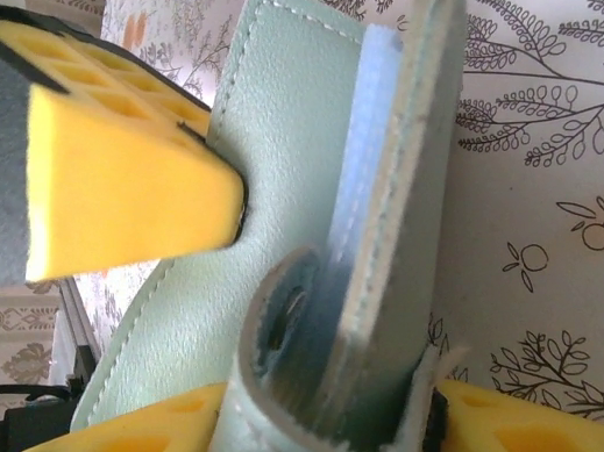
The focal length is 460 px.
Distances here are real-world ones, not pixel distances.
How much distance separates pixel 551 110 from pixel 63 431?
38.7 cm

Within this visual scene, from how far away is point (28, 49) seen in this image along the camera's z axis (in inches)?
3.55

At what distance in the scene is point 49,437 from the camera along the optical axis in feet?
1.11

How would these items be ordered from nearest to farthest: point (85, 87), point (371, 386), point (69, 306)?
point (371, 386)
point (85, 87)
point (69, 306)

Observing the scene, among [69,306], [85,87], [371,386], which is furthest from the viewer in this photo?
[69,306]

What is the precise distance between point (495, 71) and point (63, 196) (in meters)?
0.09

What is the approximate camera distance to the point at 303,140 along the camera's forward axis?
3.34 inches

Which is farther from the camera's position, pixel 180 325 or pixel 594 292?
pixel 180 325

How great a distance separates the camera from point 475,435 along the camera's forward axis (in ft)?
0.21

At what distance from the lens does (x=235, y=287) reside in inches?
3.70

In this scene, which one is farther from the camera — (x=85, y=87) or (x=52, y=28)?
(x=52, y=28)

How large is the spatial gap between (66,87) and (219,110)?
0.03 meters

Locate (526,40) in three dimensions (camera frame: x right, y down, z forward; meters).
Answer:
(0.049, -0.041, 0.096)

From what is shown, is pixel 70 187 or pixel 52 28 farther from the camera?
pixel 52 28

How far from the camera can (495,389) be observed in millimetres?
96

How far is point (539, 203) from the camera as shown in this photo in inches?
3.58

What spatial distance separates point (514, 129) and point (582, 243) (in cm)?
2.9

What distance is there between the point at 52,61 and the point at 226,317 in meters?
0.06

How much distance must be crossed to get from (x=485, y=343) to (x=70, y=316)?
553mm

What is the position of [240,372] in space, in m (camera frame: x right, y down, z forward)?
(-0.009, 0.020, 0.064)

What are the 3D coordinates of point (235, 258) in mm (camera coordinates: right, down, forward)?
(-13, 7, 94)

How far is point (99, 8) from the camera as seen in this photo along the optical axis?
0.57 m

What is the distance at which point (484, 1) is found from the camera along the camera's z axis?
0.10 m
